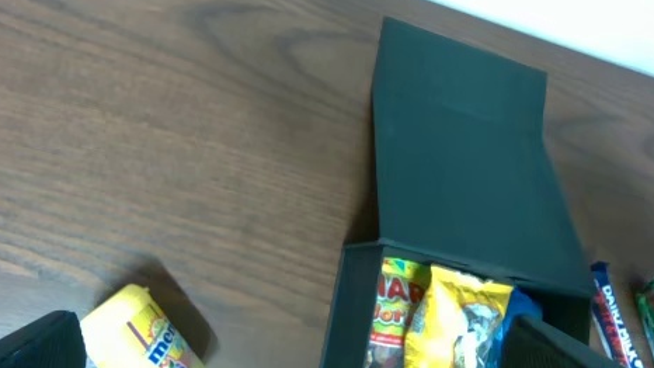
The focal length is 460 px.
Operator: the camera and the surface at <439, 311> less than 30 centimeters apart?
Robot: no
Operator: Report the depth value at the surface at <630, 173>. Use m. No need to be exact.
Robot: approximately 0.54 meters
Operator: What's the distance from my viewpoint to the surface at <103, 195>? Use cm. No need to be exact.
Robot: approximately 37 centimeters
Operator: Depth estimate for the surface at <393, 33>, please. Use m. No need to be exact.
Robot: approximately 0.48 meters
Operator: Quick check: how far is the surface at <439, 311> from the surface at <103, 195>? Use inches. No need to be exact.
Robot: approximately 12 inches
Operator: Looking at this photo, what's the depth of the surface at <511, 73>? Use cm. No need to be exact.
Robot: approximately 52 centimeters
